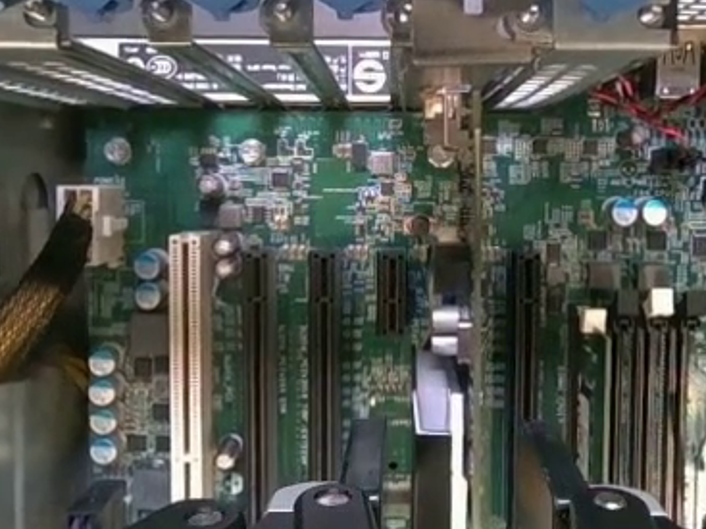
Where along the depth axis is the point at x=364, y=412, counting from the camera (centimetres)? 24.2 cm
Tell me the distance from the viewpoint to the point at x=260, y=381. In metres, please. 0.241 m
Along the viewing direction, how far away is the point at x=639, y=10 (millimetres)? 120 mm
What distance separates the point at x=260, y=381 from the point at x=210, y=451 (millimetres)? 27 mm
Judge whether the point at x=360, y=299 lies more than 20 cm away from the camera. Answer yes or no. Yes
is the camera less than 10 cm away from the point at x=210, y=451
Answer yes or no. No
